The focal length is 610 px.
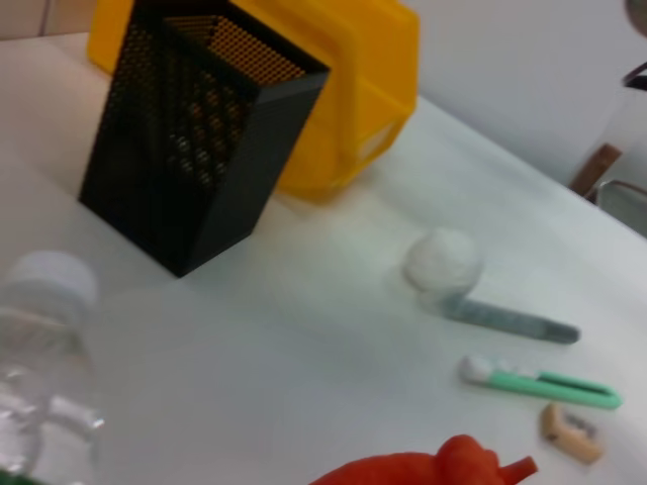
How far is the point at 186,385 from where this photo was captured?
0.263 m

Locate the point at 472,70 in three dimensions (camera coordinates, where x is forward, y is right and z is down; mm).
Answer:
(758, 190, -215)

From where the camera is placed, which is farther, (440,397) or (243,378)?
(440,397)

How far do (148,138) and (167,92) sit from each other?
2.6cm

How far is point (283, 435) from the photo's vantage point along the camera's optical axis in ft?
0.870

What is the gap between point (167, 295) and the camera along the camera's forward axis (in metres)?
0.299

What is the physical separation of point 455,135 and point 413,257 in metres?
0.322

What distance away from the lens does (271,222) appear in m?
0.387

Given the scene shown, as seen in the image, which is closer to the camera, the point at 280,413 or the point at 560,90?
the point at 280,413

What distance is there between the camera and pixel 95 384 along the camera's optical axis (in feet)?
0.797

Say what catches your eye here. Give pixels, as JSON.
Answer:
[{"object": "orange", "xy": [425, 471]}]

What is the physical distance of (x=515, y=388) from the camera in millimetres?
357

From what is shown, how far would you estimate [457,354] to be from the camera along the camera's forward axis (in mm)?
368

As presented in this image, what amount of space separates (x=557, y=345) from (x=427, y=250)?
0.397 feet

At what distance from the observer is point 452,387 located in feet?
1.121

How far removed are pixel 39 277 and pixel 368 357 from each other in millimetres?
176

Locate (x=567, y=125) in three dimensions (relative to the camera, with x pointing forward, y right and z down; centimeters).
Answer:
(73.8, 29.8, -14.3)

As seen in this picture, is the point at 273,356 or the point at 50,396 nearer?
the point at 50,396
